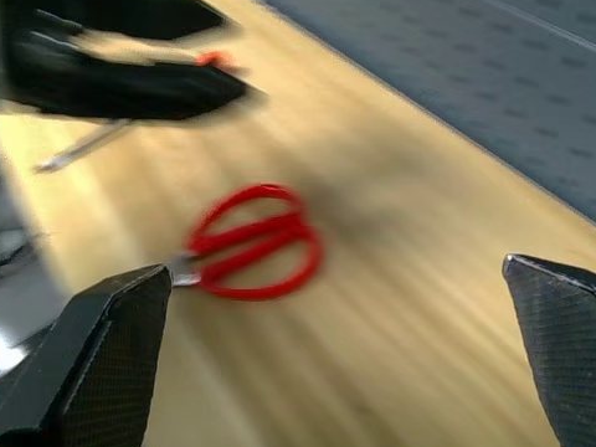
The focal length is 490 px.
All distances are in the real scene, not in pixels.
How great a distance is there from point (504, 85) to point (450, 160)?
6.1 centimetres

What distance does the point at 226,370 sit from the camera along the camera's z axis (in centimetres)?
26.9

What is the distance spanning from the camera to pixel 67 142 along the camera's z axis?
412mm

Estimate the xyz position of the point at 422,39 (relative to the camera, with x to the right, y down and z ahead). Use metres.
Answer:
(0.093, -0.136, 0.365)

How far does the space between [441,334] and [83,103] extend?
0.213m

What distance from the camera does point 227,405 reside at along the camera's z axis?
25.7 centimetres

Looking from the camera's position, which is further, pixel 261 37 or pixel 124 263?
pixel 261 37

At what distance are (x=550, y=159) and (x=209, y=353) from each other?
0.826 ft

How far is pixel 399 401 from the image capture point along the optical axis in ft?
0.815

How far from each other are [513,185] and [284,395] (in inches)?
8.14

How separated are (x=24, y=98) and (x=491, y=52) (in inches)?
10.68

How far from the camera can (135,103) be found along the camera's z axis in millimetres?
207

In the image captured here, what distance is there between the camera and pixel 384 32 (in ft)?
1.300

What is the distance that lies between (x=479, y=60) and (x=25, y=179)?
354 millimetres

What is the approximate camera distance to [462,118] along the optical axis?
374mm

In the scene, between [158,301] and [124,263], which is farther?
[124,263]

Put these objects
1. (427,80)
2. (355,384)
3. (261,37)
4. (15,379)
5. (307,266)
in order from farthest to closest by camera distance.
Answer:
1. (261,37)
2. (427,80)
3. (307,266)
4. (355,384)
5. (15,379)

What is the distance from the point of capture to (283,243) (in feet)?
1.049

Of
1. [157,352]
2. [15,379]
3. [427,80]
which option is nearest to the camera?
[15,379]

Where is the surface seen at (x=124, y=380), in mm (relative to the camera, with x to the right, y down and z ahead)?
(-27, 24, 74)

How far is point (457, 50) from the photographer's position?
342 millimetres

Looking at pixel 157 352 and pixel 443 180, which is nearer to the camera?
pixel 157 352

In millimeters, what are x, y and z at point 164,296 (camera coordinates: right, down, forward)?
(-26, 14, 97)
